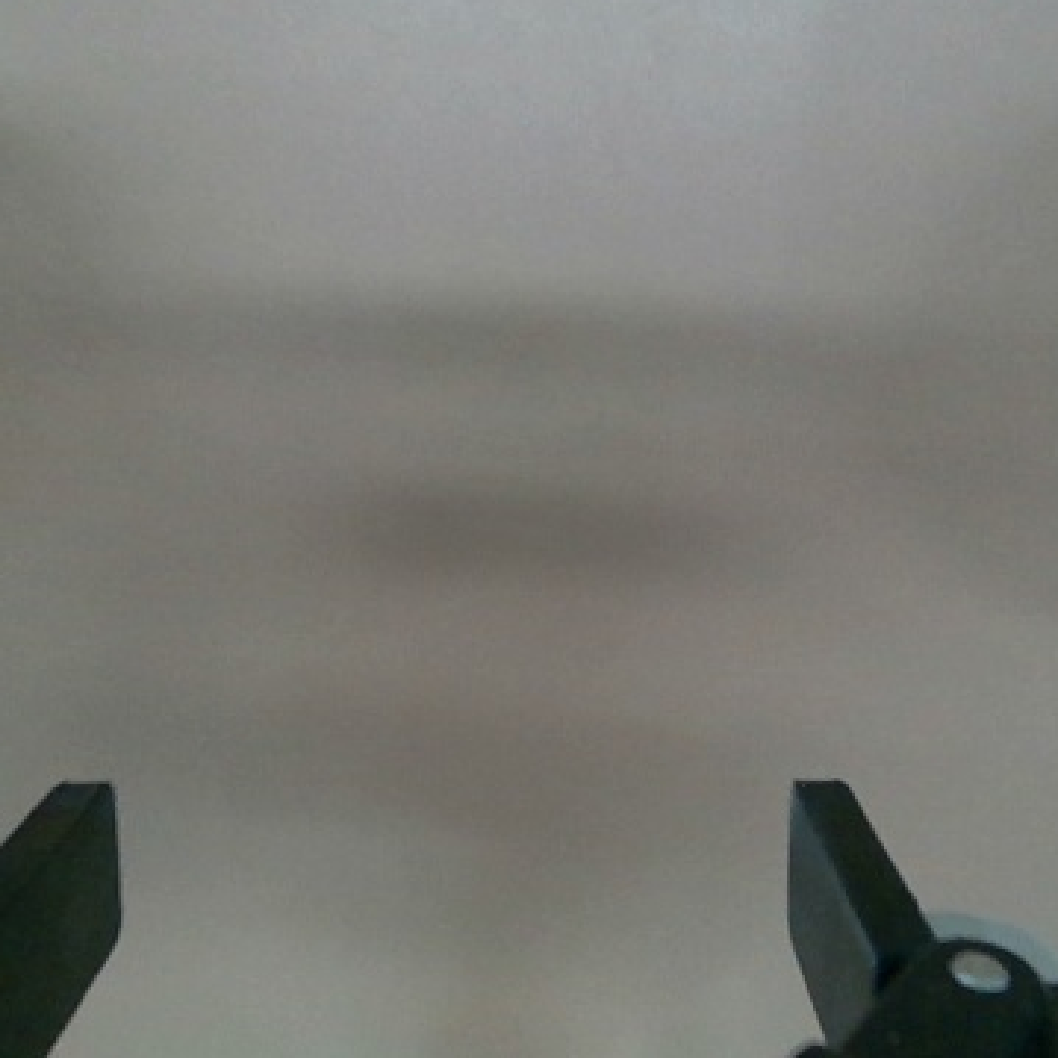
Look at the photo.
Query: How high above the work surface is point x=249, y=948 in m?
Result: About 0.000 m
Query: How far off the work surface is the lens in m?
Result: About 0.509 m
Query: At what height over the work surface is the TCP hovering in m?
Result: About 0.364 m
